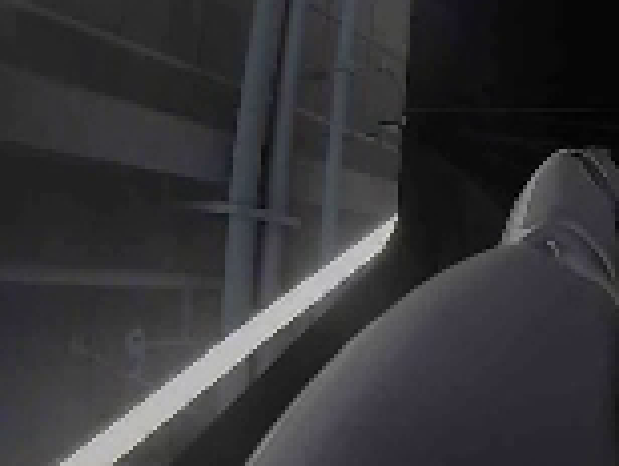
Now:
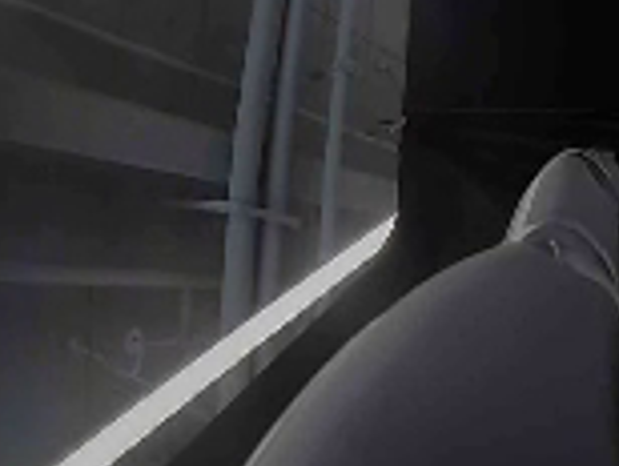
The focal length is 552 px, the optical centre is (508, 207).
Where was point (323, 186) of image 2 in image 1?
[324, 187]
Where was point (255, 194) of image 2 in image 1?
[255, 195]
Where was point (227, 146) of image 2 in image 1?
[227, 147]
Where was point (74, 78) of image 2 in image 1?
[75, 78]
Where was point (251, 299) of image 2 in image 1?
[252, 299]
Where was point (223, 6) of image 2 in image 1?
[224, 6]
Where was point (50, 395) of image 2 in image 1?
[51, 395]
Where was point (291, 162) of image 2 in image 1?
[292, 163]
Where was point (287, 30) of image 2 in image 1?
[288, 30]
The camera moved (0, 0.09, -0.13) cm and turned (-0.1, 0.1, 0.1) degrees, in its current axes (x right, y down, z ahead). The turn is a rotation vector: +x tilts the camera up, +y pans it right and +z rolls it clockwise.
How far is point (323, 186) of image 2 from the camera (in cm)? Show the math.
In image 1: (324, 187)
Lens distortion: too large to triangulate
Depth ≈ 270.2 cm
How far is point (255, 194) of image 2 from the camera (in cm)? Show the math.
In image 1: (255, 195)
Lens distortion: too large to triangulate
Depth ≈ 240.0 cm
